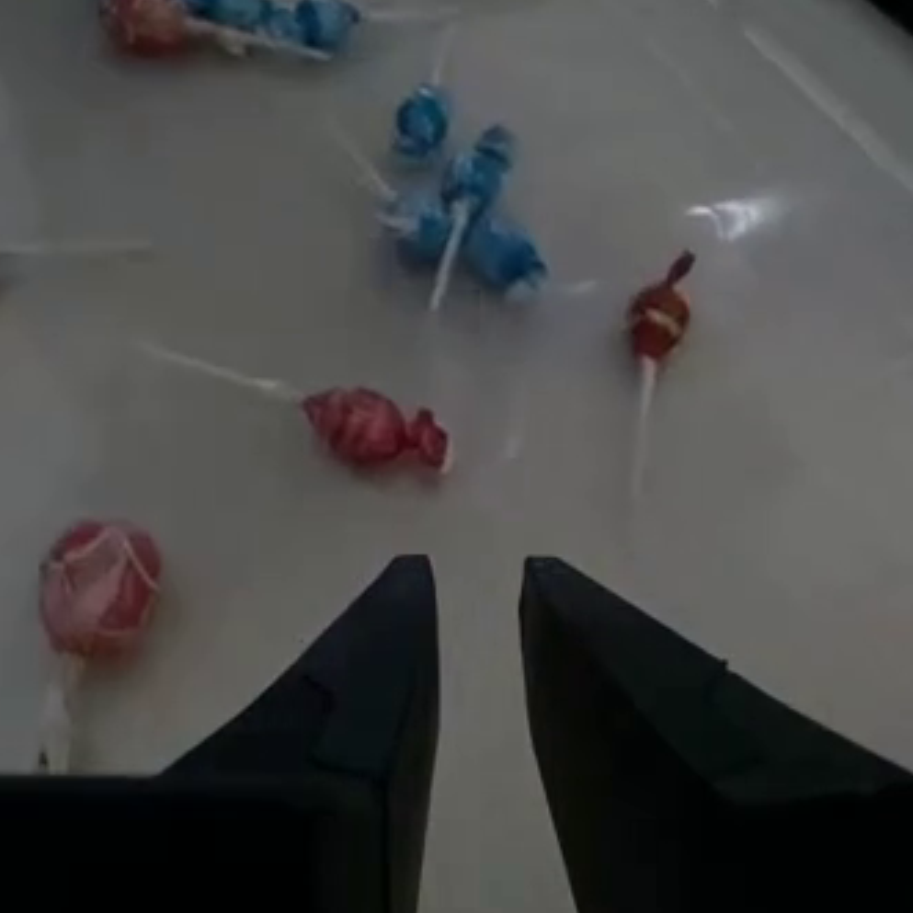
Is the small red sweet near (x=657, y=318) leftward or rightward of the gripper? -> Pretty sure it's right.
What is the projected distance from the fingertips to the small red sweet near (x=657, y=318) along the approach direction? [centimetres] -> 17 centimetres from the fingertips.
